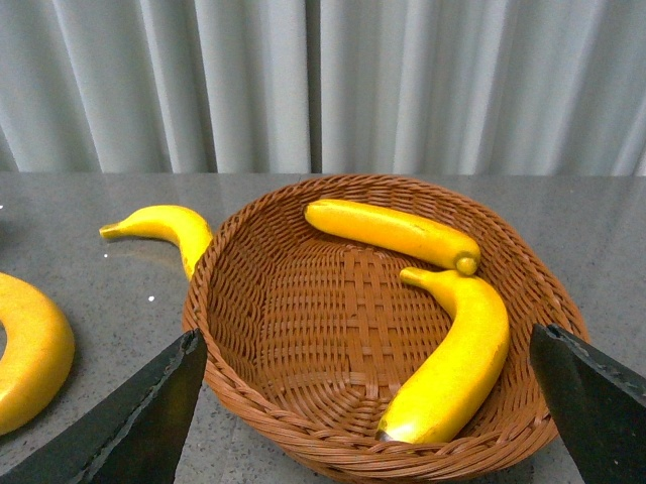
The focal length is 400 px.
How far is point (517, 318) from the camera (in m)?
0.28
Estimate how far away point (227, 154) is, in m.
0.64
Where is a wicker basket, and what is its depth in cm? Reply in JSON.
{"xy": [313, 327], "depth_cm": 31.2}
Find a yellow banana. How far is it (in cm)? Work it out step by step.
Position in the image: (416, 236)
Edges: (388, 248), (399, 211)
Apparent span = √((399 − 388)² + (248 − 211)²) = 39 px
Real span ≈ 3.7 cm
Distance = focal length × real span / apparent span = 400 × 3.7 / 39 = 37.9 cm
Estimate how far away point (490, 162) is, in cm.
65.0
